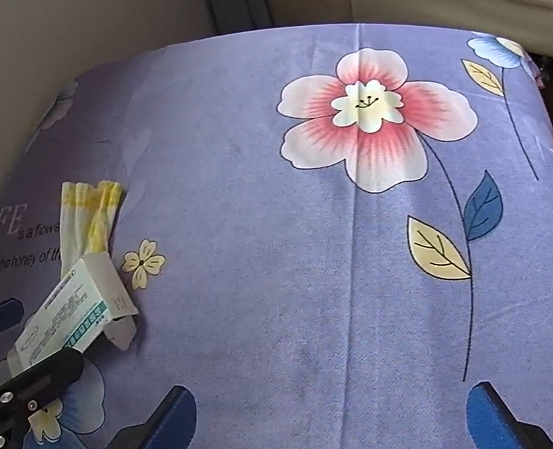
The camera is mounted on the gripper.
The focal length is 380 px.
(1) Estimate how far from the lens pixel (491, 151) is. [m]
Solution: about 0.253 metres
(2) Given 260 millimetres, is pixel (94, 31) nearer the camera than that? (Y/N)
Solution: N
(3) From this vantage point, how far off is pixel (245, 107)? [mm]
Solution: about 339 millimetres
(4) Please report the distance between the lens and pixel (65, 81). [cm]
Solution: about 52.0 centimetres
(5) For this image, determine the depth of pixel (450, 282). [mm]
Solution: about 212 millimetres
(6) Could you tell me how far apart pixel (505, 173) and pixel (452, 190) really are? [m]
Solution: about 0.048 metres
